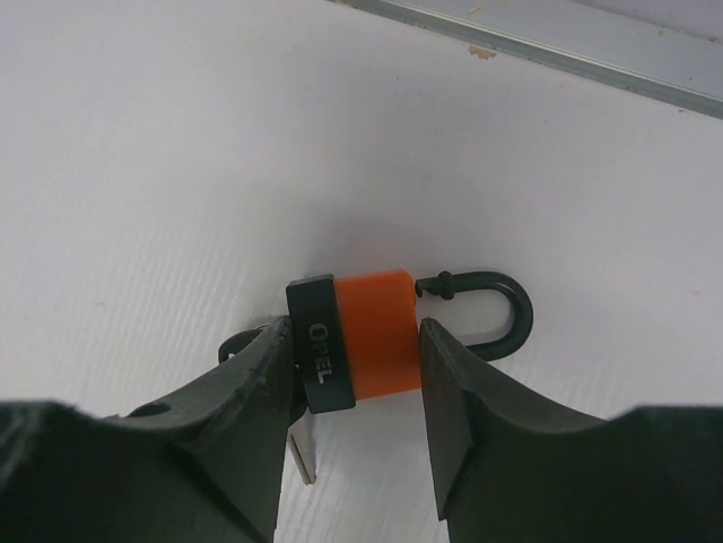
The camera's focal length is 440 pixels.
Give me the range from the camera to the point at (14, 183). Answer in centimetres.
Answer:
17 cm.
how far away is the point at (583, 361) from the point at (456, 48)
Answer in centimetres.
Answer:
12 cm.
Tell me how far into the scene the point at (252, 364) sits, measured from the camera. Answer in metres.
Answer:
0.10 m.
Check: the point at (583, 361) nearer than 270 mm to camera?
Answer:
Yes.
